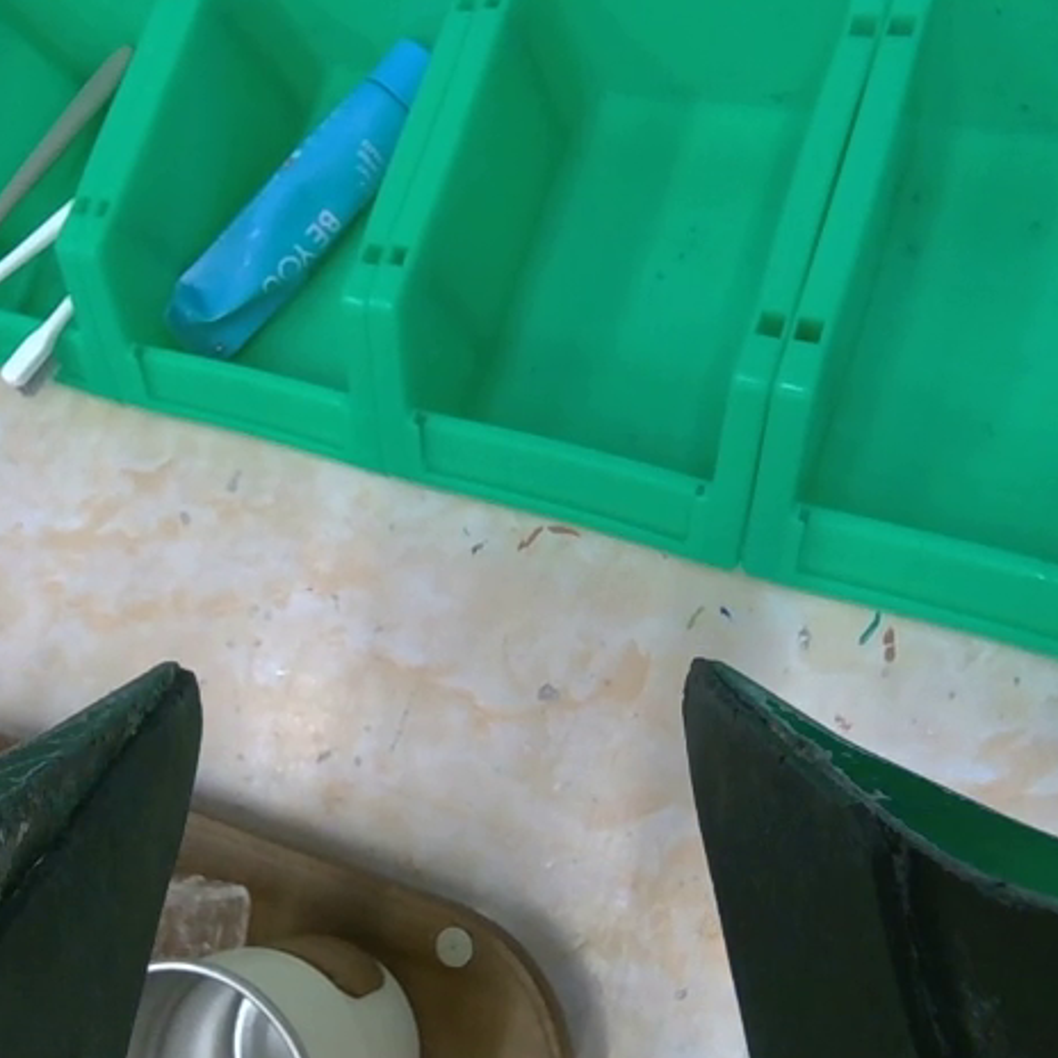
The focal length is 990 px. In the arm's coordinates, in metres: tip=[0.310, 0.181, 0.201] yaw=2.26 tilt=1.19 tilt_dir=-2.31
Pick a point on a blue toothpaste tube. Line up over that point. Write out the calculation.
Blue toothpaste tube: pixel (270, 249)
Going straight down, the gripper lands at: (644, 772)
Error right in the picture ~ -0.125 m
Error up in the picture ~ 0.195 m
Picture right, in the arm's axes = (cos(yaw), sin(yaw)) = (cos(2.26), sin(2.26)) = (-0.636, 0.772)
Picture up, in the arm's axes = (-sin(yaw), cos(yaw)) = (-0.772, -0.636)
Move = error right * picture right + error up * picture up = -0.125 * (-0.636, 0.772) + 0.195 * (-0.772, -0.636) = (-0.071, -0.221) m
New position = tip + move = (0.310, 0.181) + (-0.071, -0.221) = (0.239, -0.040) m
Length of the move = sqrt((-0.071)**2 + (-0.221)**2) = 0.232 m
Lined up before moving (within 0.02 m)? 0.232 >= 0.02, so no
